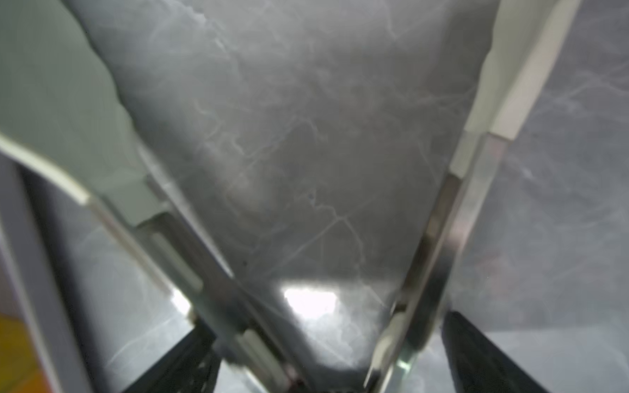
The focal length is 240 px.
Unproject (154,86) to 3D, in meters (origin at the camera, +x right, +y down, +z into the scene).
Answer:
(-0.053, -0.035, 0.083)

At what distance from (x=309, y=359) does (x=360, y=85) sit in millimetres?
105

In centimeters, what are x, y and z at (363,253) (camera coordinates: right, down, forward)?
(1.9, 2.0, 9.0)

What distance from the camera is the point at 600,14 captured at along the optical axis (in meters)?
0.06

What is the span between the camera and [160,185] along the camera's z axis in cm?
9.1

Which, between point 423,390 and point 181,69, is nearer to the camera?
point 181,69

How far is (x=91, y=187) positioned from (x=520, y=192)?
0.443 feet

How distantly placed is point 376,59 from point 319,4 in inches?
0.92

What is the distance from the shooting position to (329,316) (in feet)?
0.32

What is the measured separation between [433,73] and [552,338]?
11.0 centimetres

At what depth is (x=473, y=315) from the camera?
0.09 meters

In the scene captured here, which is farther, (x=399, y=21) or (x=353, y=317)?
(x=353, y=317)

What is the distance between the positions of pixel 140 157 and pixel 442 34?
0.10m

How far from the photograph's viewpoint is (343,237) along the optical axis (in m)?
0.09

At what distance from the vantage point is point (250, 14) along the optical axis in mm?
75

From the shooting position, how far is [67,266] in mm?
103

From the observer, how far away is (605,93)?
2.71 inches

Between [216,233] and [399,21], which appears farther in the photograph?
[216,233]

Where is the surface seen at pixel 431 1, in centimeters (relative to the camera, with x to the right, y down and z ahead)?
(3.6, -5.6, 6.9)

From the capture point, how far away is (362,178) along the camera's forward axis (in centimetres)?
8.4

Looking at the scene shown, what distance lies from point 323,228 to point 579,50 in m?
0.10
